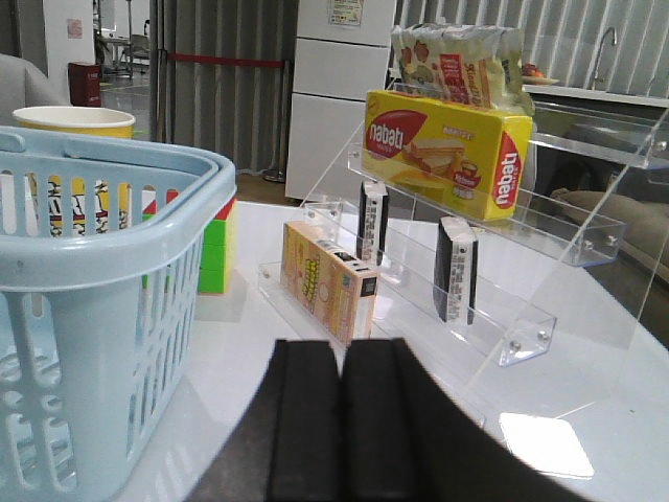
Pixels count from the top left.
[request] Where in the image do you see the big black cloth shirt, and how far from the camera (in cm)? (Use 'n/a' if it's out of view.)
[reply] n/a
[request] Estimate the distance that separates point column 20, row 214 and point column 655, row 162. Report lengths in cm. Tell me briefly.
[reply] Roughly 49.0 centimeters in a straight line.
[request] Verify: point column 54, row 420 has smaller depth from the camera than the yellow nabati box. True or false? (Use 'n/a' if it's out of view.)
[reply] True.
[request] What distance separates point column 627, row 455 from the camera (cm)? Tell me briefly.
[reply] The depth is 40.4 centimeters.
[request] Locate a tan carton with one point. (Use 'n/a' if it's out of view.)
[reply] column 327, row 280
